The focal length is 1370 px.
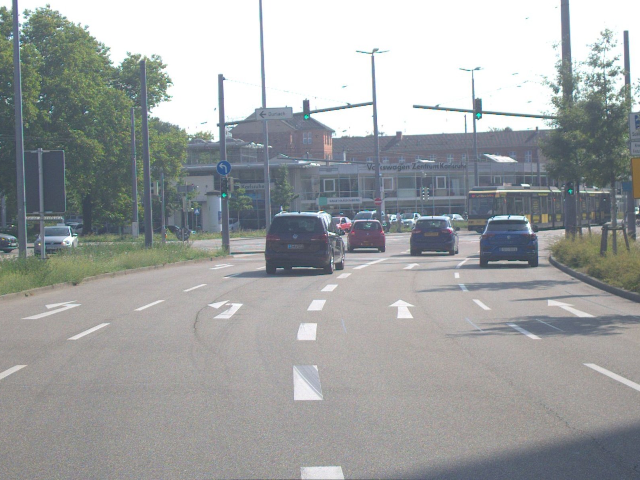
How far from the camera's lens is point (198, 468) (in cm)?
860

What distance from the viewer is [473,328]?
64.5 feet

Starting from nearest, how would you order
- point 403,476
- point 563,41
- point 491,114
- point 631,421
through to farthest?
1. point 403,476
2. point 631,421
3. point 563,41
4. point 491,114

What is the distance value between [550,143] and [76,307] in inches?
1046

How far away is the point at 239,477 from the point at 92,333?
35.1 feet

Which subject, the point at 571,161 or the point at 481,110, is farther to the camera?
the point at 481,110

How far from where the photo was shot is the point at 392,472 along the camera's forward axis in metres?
8.46

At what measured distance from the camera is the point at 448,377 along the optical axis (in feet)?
44.4

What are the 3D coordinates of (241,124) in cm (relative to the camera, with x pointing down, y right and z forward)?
(-461, -317, 5494)

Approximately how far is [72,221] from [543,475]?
93.2 feet

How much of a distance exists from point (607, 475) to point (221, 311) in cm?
1525

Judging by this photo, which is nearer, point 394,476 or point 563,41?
point 394,476

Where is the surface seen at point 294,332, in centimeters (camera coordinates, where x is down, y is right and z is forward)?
(128, -35, 1896)

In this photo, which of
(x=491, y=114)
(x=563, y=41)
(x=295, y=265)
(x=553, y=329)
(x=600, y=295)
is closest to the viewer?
(x=553, y=329)

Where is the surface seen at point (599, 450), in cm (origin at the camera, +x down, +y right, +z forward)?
(141, 189, 929)

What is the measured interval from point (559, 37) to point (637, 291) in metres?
21.1

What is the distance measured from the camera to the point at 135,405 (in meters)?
11.5

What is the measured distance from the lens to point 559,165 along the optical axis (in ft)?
152

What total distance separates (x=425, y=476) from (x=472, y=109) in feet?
155

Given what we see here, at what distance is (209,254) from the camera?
47616mm

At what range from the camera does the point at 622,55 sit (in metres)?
35.1

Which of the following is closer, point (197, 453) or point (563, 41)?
point (197, 453)

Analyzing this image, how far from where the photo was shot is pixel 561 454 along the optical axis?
9089 millimetres
